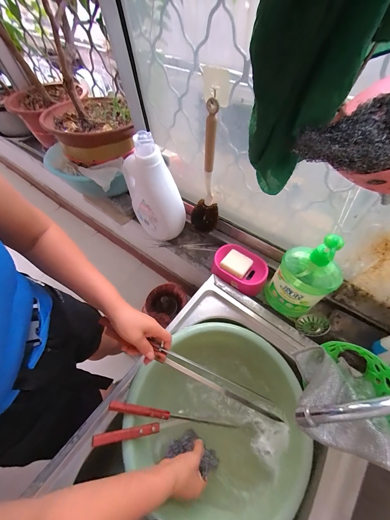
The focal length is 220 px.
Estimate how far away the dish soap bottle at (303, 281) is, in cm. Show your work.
Edges: (267, 302), (344, 242)
Real size ≈ 21.9 cm
Apparent size = √((344 − 267)² + (302 − 242)²) = 98 px
Depth = focal length × real size ÷ apparent size = 220 × 21.9 ÷ 98 = 49.2 cm
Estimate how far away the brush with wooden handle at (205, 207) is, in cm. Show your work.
Edges: (207, 99), (207, 232)
Real size ≈ 33.2 cm
Apparent size = 232 − 99 = 133 px
Depth = focal length × real size ÷ apparent size = 220 × 33.2 ÷ 133 = 54.9 cm
